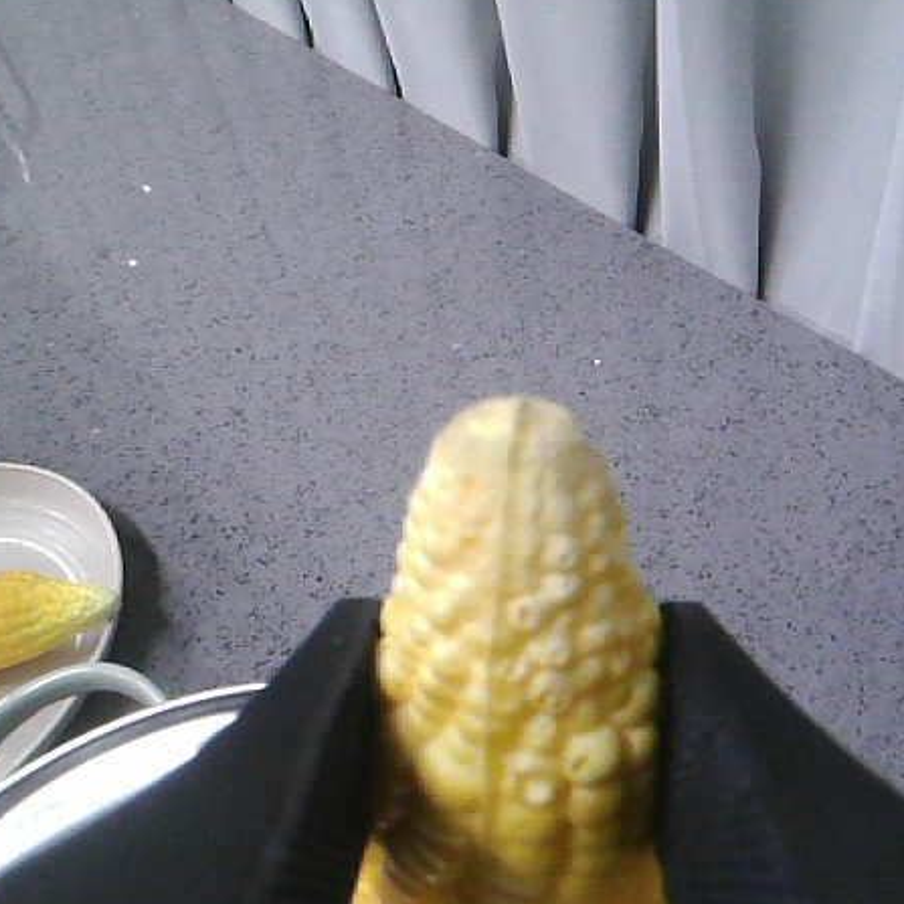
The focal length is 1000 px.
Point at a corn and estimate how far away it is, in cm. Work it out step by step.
Pixel: (516, 654)
Edges: (379, 670), (654, 670)
Apparent size = 654 − 379 = 275 px
Actual size ≈ 2.9 cm
Distance from the camera = focal length × actual size ÷ apparent size = 1000 × 2.9 ÷ 275 = 10.5 cm
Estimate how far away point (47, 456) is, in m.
0.53
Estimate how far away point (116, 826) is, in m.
0.07
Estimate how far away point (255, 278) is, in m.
0.60
